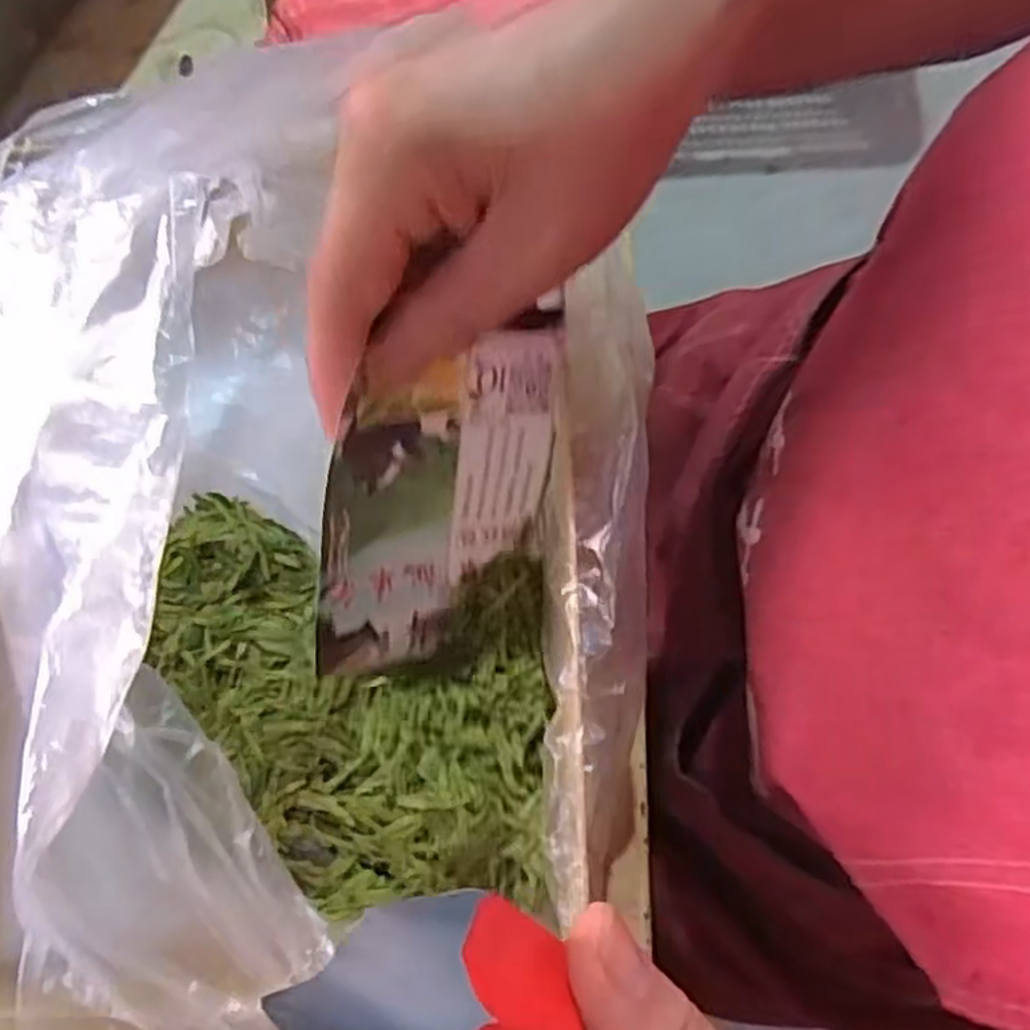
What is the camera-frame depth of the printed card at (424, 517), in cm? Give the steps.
Edges: (560, 320), (319, 674)
Real size across the line of sight: about 14.8 cm
Apparent size = sqrt((560 - 319)^2 + (674 - 320)^2) = 428 px
Focal length: about 870 px
Depth = focal length * real size / apparent size = 870 * 14.8 / 428 = 30.1 cm
